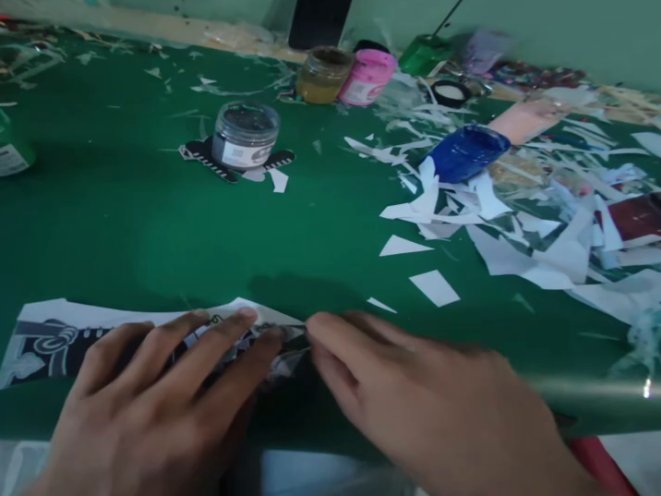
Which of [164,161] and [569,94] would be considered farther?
[569,94]

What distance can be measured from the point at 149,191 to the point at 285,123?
0.635 ft

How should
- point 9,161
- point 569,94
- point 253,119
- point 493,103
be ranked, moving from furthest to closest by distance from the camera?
point 569,94 → point 493,103 → point 253,119 → point 9,161

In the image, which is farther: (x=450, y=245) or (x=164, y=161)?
(x=450, y=245)

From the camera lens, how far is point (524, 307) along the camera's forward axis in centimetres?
29.7

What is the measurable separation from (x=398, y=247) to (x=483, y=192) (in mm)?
126

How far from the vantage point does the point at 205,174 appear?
0.794ft

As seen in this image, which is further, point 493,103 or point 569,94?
point 569,94

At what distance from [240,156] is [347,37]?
0.43m

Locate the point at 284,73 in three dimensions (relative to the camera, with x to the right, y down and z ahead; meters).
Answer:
(-0.060, -0.295, 0.377)

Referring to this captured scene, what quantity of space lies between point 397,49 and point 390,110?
0.19m

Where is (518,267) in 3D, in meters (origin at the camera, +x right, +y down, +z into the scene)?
(0.146, 0.021, 0.310)

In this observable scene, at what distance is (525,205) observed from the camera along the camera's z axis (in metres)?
0.38

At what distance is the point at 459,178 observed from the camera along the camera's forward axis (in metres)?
0.37

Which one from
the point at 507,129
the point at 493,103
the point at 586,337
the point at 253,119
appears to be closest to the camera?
the point at 253,119

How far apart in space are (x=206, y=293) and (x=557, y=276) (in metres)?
0.29

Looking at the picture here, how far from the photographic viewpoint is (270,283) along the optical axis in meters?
0.21

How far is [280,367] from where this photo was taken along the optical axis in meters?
0.19

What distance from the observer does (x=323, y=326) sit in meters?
0.16

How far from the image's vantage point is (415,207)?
0.31 metres

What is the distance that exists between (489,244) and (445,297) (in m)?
0.09

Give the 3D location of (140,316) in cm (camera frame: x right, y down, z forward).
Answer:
(-11.8, 5.8, 16.3)

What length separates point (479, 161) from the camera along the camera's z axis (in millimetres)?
341
